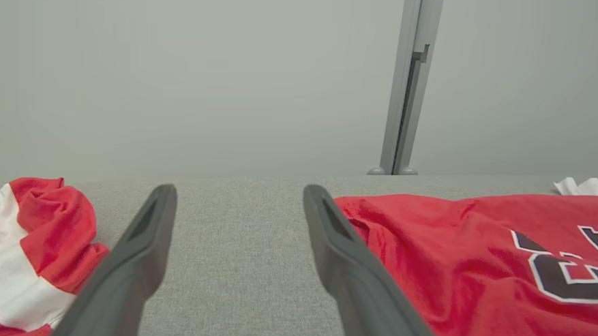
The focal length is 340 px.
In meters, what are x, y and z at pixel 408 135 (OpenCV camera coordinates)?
(0.232, -0.070, 0.762)

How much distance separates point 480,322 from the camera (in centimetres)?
22.1

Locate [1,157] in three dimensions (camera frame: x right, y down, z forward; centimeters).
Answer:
(-72.3, -2.6, 70.9)

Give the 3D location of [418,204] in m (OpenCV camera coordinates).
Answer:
(0.111, 0.035, 0.334)

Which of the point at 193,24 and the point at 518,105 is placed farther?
the point at 518,105

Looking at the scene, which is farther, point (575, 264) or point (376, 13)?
point (376, 13)

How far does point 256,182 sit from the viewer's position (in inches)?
17.07

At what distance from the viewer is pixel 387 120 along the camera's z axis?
74.4 centimetres

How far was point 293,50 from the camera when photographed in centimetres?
66.4

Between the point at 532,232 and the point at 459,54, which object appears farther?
the point at 459,54

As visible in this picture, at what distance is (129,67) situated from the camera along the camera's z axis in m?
0.648

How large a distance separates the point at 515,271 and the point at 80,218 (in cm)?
35.4

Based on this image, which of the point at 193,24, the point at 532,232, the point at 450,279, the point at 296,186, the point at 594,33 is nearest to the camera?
the point at 450,279

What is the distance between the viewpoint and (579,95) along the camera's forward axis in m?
0.743

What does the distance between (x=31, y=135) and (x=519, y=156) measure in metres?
1.104

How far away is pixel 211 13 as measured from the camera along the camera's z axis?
24.48 inches

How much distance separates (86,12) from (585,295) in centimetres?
79.9

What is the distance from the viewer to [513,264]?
269 mm

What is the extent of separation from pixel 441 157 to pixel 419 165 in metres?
0.049

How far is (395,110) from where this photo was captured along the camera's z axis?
0.738m

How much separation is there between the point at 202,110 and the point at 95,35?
25.6 cm

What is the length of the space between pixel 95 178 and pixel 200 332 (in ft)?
2.234

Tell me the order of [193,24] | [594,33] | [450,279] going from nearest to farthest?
1. [450,279]
2. [193,24]
3. [594,33]
